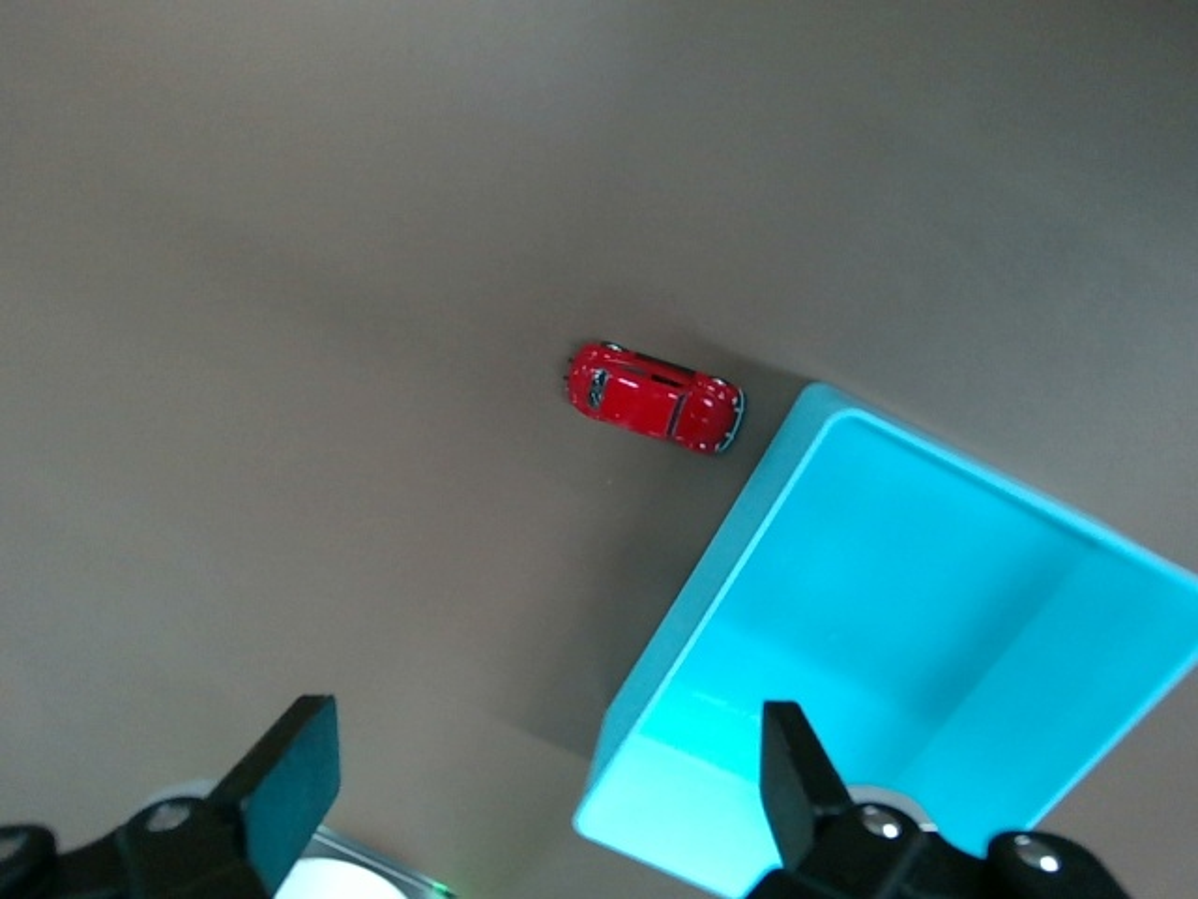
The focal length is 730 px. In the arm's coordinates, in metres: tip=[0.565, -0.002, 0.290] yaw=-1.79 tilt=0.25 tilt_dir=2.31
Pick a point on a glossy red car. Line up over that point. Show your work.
Glossy red car: at (656, 397)
Going straight down, the gripper lands at: (641, 426)
Gap right in the image ≈ 0.008 m
Gap up in the image ≈ 0.016 m
Image right, in the arm's axes = (cos(yaw), sin(yaw)) = (cos(-1.79), sin(-1.79)) = (-0.217, -0.976)
Image up, in the arm's axes = (-sin(yaw), cos(yaw)) = (0.976, -0.217)
Move = gap right × image right + gap up × image up = 0.008 × (-0.217, -0.976) + 0.016 × (0.976, -0.217) = (0.014, -0.011) m
Goal = tip + move = (0.565, -0.002) + (0.014, -0.011) = (0.579, -0.013) m
Length of the move = √(0.014² + (-0.011)²) = 0.018 m
Lined up already (within 0.02 m)? 0.018 < 0.02, so yes
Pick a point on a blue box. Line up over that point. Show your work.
Blue box: at (966, 637)
Going straight down, the gripper lands at: (641, 426)
Gap right in the image ≈ 0.203 m
Gap up in the image ≈ -0.147 m
Image right, in the arm's axes = (cos(yaw), sin(yaw)) = (cos(-1.79), sin(-1.79)) = (-0.217, -0.976)
Image up, in the arm's axes = (-sin(yaw), cos(yaw)) = (0.976, -0.217)
Move = gap right × image right + gap up × image up = 0.203 × (-0.217, -0.976) + (-0.147) × (0.976, -0.217) = (-0.188, -0.166) m
Goal = tip + move = (0.565, -0.002) + (-0.188, -0.166) = (0.377, -0.168) m
Length of the move = √((-0.188)² + (-0.166)²) = 0.251 m
Lined up already (within 0.02 m)? 0.251 ≥ 0.02, so no
